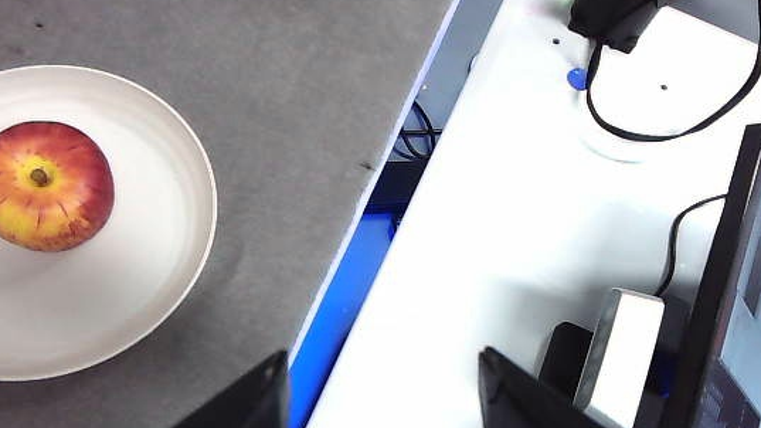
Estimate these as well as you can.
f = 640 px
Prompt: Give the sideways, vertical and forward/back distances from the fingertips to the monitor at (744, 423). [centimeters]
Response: Right by 17.7 centimetres, down by 12.4 centimetres, forward by 15.1 centimetres.

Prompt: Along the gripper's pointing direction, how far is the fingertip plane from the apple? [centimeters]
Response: Approx. 22.9 centimetres.

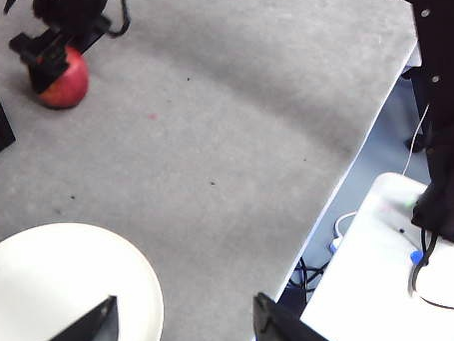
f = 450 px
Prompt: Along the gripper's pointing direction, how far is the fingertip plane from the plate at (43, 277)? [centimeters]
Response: Approx. 30.1 centimetres.

